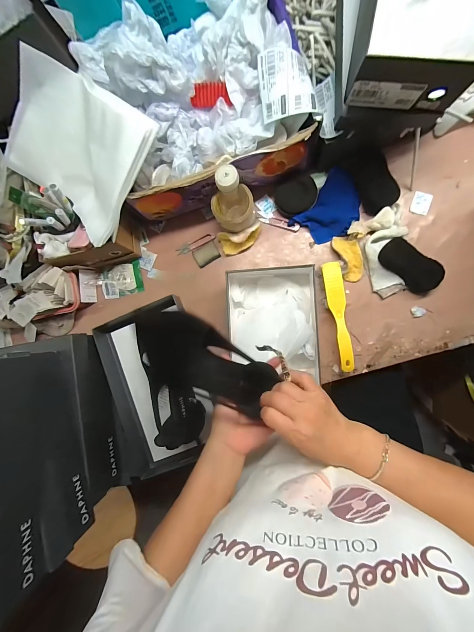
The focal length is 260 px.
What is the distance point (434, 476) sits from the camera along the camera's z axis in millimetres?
291

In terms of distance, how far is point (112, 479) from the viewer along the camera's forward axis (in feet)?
1.657

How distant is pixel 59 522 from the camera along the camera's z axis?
37.6 centimetres

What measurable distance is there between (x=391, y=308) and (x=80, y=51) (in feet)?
2.572

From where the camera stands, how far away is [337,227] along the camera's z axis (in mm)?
572

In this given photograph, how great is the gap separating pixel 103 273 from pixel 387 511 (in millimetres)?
711

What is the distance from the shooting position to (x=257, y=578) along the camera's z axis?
20.1 centimetres

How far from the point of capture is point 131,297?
2.160 feet

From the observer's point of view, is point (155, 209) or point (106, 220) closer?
point (106, 220)

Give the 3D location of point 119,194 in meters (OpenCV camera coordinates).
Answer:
(-0.216, -0.225, 0.482)

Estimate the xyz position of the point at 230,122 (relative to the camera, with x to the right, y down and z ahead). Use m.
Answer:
(-0.012, -0.355, 0.478)

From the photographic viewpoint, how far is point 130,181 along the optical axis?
0.478 m

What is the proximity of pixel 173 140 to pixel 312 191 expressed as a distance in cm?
30.1

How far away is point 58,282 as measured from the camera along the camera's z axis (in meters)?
0.592

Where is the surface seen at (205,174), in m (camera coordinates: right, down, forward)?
(-0.061, -0.269, 0.497)

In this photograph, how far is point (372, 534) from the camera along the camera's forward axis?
22.0 cm

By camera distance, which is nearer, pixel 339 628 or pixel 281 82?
pixel 339 628

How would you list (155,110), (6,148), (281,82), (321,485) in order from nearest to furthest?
(321,485) < (281,82) < (155,110) < (6,148)

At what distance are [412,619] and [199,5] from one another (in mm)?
813

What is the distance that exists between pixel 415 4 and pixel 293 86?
0.182 metres

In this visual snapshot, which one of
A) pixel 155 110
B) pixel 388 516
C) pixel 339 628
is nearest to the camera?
pixel 339 628

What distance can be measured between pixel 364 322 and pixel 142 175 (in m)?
0.557

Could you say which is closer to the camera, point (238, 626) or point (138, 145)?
point (238, 626)
